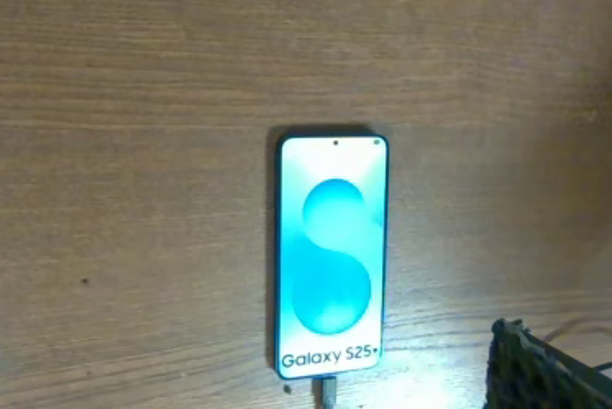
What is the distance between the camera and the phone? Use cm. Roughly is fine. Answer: Around 34 cm
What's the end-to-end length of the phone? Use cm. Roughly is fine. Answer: Around 16 cm
